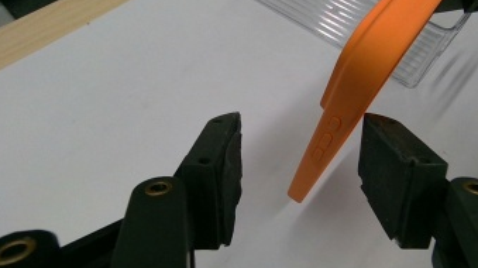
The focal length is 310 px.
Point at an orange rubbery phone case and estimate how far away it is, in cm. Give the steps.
Pixel: (388, 28)
Edge pixels: (339, 57), (381, 86)
Size in the image = sqrt((381 - 339)^2 + (86 - 57)^2) = 51 px
Real size: about 1.5 cm
Distance = focal length * real size / size in the image = 310 * 1.5 / 51 = 9.1 cm
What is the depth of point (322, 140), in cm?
12.4
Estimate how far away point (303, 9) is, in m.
0.363
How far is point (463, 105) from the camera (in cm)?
30.0
